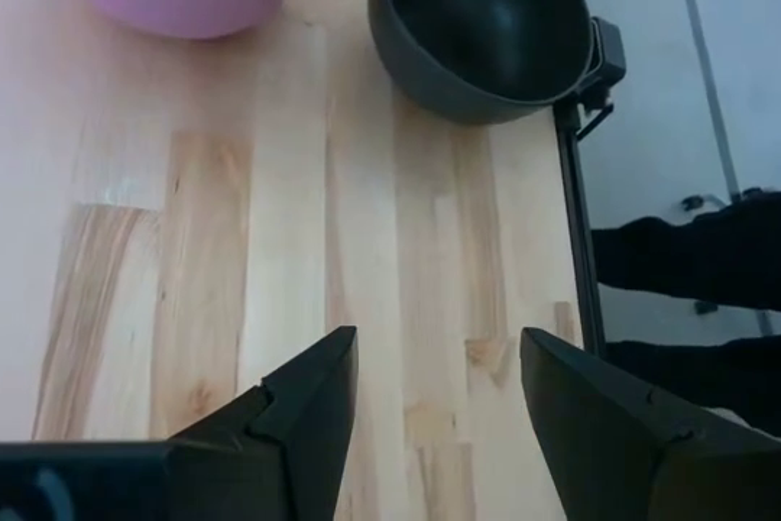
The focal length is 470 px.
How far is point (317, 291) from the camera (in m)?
0.270
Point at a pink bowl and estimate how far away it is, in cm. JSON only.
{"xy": [201, 26], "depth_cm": 22.9}
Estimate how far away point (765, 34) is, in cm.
207.6
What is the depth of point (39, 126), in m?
0.233
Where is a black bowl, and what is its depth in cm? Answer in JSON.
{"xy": [485, 58], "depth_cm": 34.1}
